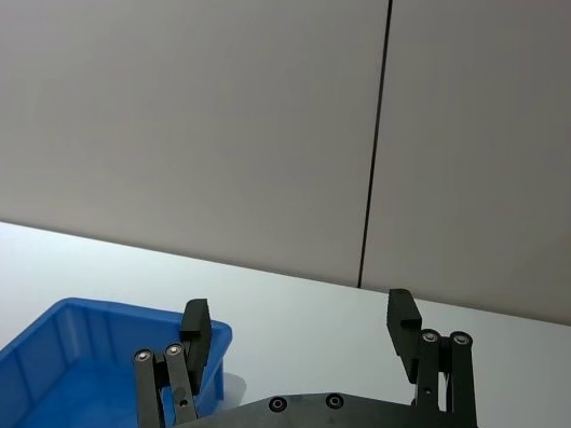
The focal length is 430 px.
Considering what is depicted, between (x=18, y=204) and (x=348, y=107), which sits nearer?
(x=348, y=107)

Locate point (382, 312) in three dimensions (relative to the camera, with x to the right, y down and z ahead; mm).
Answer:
(119, 121, 526)

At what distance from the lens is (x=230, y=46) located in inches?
19.40

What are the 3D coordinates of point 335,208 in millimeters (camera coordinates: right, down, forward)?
(63, -7, 541)

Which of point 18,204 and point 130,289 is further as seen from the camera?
point 18,204

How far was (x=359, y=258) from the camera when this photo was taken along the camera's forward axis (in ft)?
1.84

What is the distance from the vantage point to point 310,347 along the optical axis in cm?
46.8

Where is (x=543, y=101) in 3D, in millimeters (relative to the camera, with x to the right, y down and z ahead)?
(265, -116, 430)

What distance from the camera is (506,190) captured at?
476mm

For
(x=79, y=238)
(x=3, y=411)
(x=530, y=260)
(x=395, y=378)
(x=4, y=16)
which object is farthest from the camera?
(x=79, y=238)

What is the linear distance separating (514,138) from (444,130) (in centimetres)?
7.3

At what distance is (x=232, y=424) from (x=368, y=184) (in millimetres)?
431

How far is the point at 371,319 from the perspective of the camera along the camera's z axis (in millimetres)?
513

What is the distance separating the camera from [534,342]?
48.3 centimetres

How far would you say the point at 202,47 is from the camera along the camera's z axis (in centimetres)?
50.1

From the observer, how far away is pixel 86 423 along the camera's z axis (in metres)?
0.37

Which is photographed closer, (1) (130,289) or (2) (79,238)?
(1) (130,289)

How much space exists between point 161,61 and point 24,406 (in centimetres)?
39.5

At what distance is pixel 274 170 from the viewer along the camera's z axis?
21.34 inches

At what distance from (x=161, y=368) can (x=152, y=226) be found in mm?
507

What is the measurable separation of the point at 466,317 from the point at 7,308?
55.9cm

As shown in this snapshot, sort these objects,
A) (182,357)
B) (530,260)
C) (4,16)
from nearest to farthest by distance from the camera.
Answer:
(182,357) → (530,260) → (4,16)

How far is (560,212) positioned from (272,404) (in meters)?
0.47
